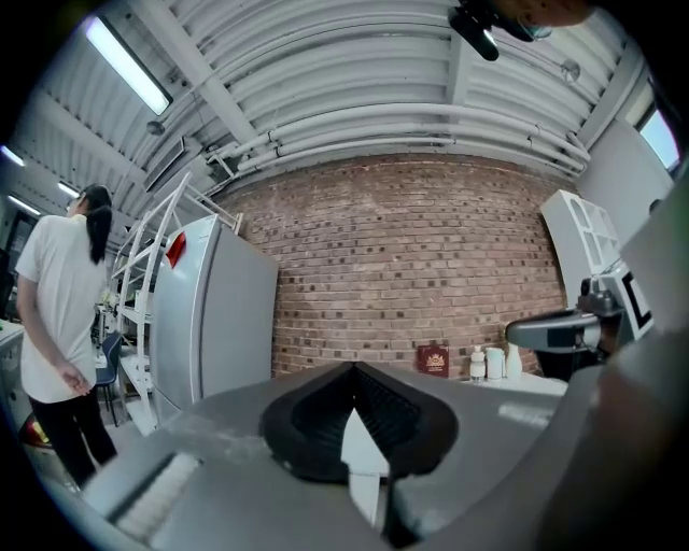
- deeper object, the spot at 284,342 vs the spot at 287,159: The spot at 287,159
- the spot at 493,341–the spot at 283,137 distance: 220 cm
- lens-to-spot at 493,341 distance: 74 cm
